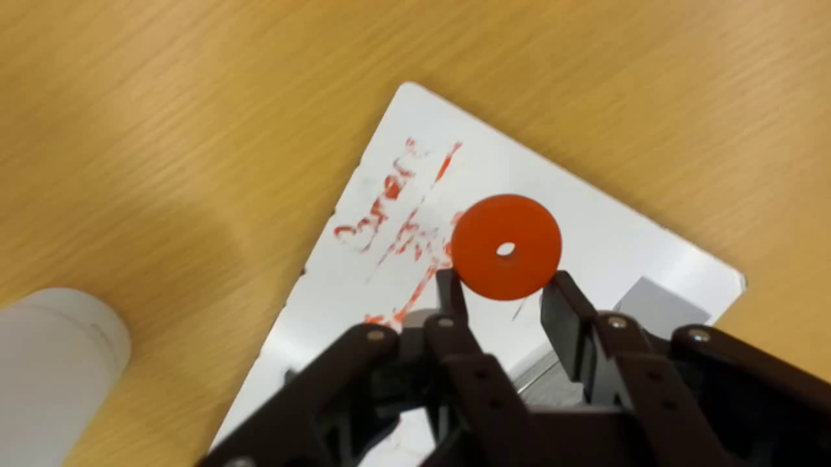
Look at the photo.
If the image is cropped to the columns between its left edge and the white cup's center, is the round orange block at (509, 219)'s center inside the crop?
no
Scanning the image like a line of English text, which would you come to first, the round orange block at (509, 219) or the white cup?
the white cup
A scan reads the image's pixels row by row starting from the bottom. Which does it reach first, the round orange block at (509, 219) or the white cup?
the white cup
